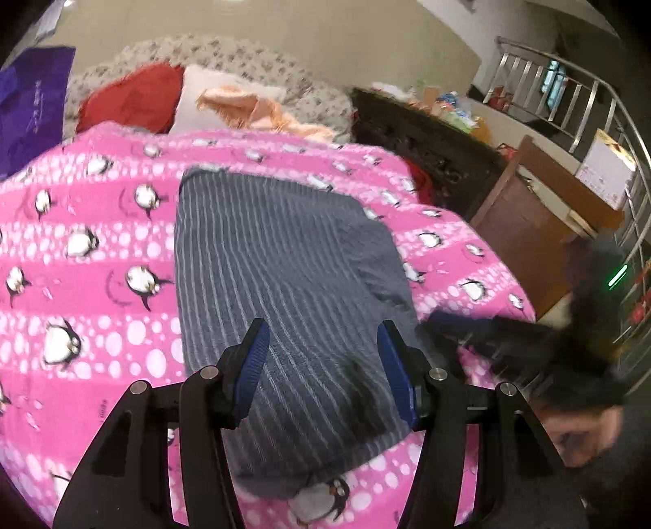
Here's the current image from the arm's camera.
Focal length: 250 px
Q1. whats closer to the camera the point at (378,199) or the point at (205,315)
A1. The point at (205,315).

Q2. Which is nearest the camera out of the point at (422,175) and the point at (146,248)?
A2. The point at (146,248).

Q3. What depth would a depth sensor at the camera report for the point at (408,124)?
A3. 95.2 centimeters.

